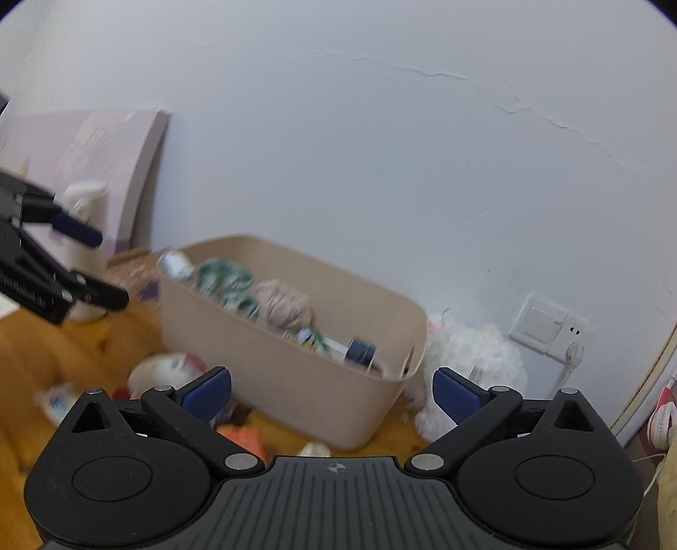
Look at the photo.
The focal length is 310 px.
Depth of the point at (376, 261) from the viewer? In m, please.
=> 0.526m
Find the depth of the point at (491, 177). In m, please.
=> 0.429m
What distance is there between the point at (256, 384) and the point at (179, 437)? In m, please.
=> 0.235m
